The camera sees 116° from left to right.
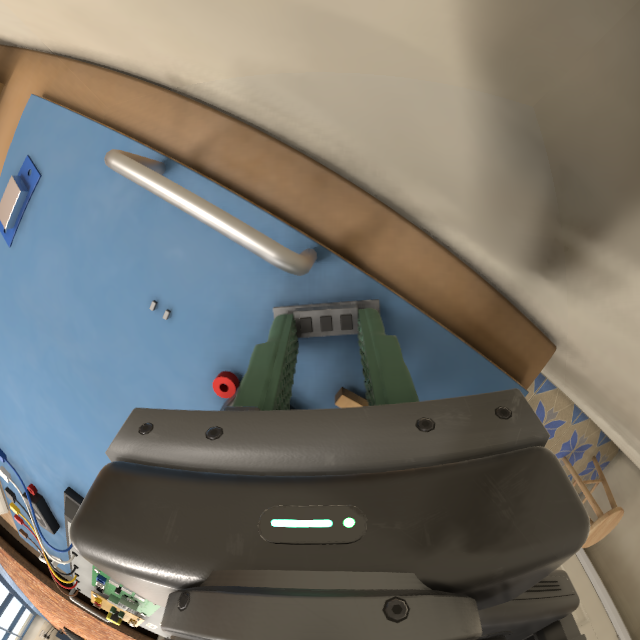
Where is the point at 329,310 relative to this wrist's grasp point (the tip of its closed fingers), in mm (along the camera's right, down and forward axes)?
(1, -9, -8)

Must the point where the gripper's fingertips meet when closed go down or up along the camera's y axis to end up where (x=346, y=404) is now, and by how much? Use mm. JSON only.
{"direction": "down", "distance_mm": 43}

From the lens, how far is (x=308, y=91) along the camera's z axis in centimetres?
6.9

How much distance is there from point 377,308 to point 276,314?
53 millimetres

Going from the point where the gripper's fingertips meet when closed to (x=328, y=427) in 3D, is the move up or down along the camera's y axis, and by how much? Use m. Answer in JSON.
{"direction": "down", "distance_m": 0.021}

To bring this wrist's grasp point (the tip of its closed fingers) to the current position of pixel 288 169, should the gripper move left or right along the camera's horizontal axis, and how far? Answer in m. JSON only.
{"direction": "left", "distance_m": 0.021}

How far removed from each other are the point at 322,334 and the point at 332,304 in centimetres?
1.7

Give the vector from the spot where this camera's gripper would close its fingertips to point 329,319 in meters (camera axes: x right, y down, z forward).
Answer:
(0.001, -0.004, -0.009)

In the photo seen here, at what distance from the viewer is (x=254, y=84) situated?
82 mm

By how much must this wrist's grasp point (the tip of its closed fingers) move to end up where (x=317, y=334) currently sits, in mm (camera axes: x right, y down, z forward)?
(-5, 3, -5)

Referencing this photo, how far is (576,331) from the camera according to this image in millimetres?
112

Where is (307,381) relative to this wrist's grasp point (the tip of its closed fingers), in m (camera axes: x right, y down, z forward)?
(-0.011, 0.031, 0.017)

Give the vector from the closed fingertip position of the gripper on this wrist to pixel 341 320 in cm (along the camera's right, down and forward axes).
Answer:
(0.7, -0.4, -0.9)

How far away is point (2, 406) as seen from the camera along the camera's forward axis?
0.706 ft

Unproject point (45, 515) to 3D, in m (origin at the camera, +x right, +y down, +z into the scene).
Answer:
(-0.375, 0.267, 0.252)

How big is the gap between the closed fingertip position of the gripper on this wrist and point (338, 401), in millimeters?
43

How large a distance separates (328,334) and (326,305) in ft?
0.050

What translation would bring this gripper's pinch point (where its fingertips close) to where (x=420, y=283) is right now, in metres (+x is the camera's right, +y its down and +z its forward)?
(0.053, -0.025, 0.009)

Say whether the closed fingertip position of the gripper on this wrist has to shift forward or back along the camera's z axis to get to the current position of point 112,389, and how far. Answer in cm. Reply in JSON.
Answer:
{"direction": "forward", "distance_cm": 2.8}

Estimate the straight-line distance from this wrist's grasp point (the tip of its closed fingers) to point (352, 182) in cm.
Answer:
8.7
